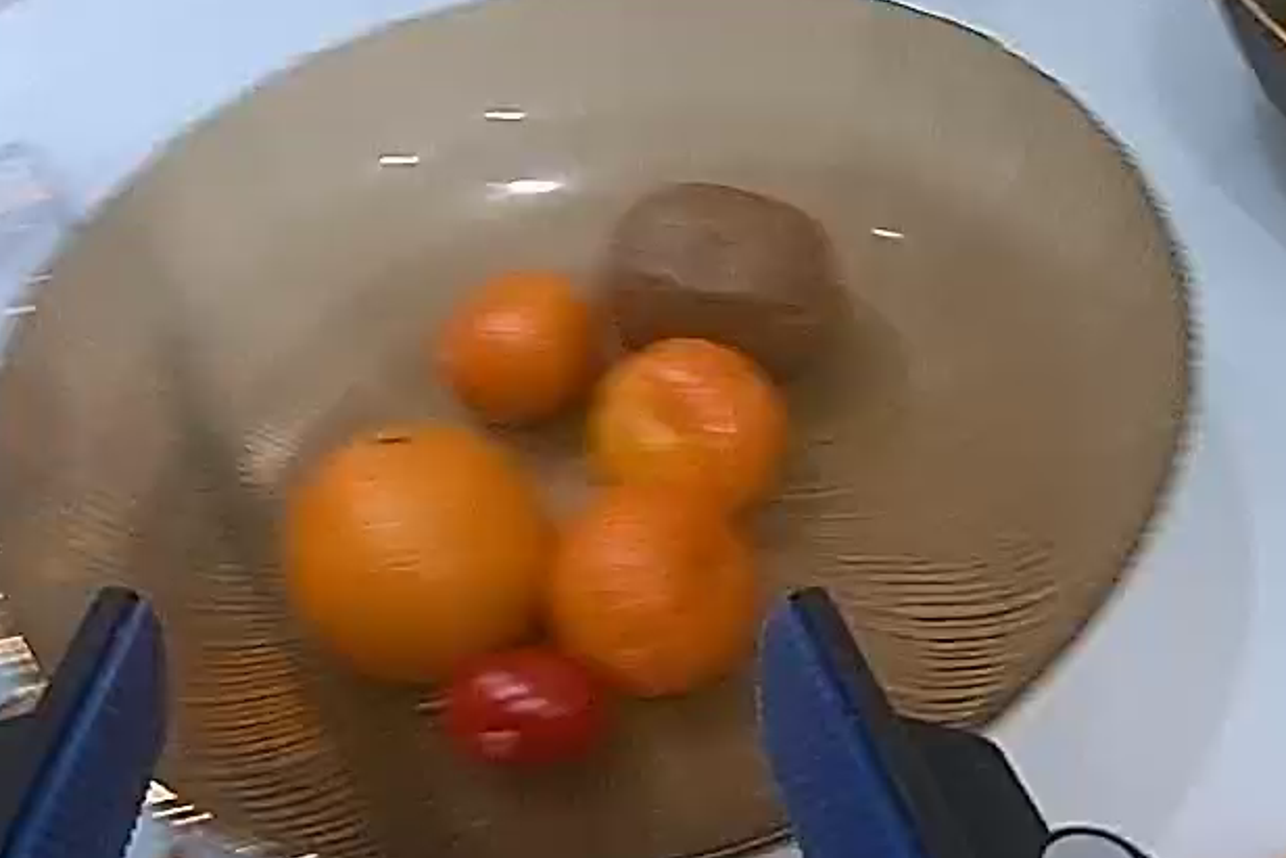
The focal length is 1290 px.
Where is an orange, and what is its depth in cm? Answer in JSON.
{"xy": [412, 541], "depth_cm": 26.2}
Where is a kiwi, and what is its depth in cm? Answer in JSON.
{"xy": [702, 259], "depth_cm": 30.8}
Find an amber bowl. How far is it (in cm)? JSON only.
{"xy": [992, 429], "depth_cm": 27.8}
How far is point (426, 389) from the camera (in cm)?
35.2
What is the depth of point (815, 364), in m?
0.315
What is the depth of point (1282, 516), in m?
0.263
